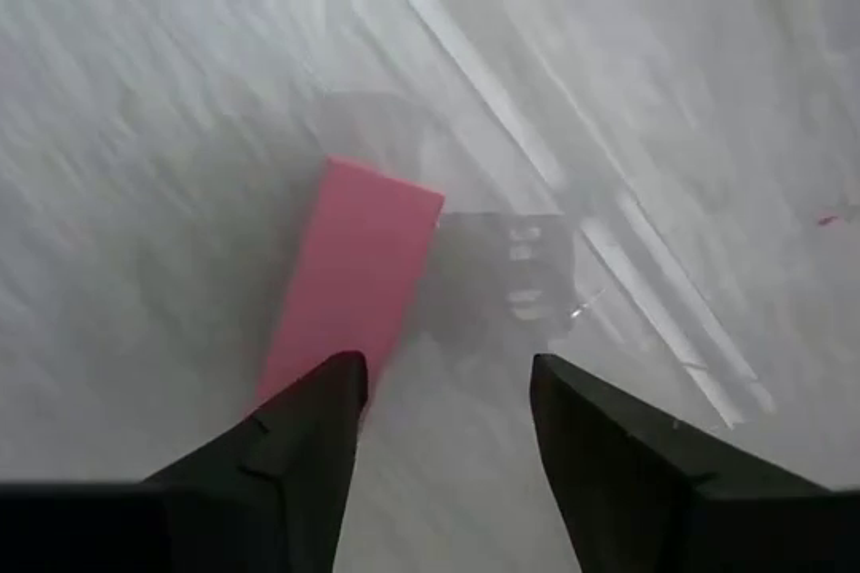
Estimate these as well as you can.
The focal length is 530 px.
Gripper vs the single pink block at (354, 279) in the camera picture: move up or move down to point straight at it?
up
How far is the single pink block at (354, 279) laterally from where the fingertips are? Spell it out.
two centimetres left
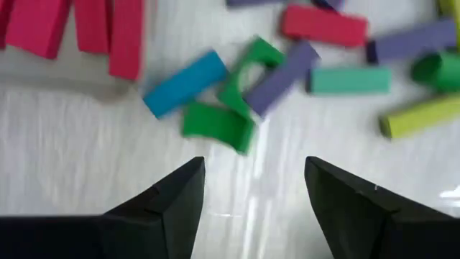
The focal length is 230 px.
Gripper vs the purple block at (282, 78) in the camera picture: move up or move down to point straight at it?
up
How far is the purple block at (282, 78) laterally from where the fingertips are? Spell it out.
four centimetres right
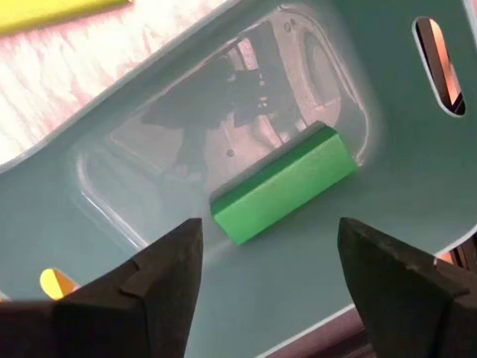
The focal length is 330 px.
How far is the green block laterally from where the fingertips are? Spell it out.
two centimetres right
